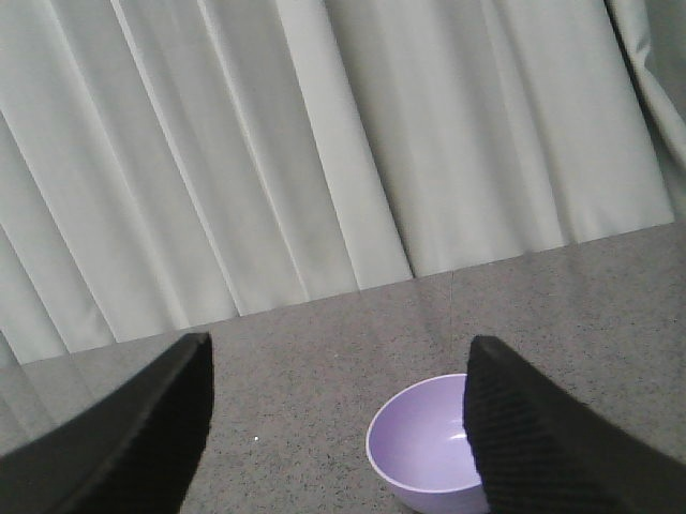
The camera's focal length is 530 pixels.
Say whether the arm needs to shift left or right to align with the lavender bowl. Reply in plain English. In this image, the lavender bowl sits on the gripper's right.
how far is the lavender bowl in front of gripper along the direction its pointing
Reply in plain English. Moving straight along its axis, the tool tip reaches the level of the lavender bowl after 10.4 in.
